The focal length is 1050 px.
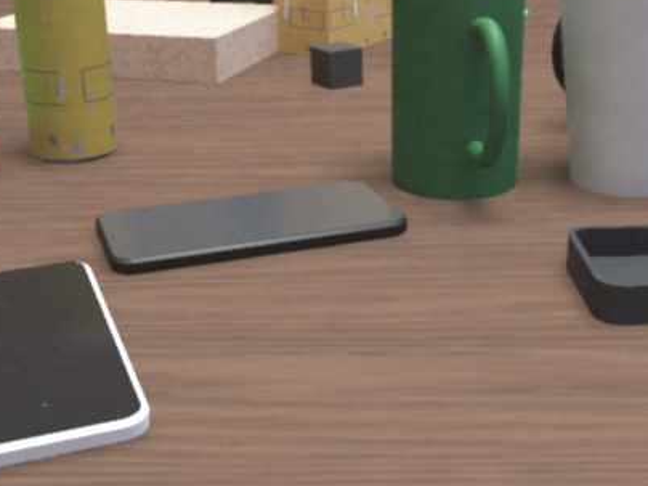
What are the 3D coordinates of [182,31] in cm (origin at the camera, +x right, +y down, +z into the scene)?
(-11.3, -16.8, 83.1)

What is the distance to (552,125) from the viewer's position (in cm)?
69.1

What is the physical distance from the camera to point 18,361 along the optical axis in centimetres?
38.2

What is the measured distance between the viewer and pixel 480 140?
547 mm

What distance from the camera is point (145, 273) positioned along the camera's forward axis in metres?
0.48

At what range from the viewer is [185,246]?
0.48 m

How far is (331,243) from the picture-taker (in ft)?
1.64

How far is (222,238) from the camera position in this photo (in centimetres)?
49.2

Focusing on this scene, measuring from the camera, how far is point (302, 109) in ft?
2.44

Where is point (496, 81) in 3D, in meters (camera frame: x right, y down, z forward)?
(0.082, -0.077, 0.500)

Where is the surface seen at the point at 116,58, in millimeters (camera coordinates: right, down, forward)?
(-166, -148, 841)

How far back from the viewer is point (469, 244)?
19.69 inches
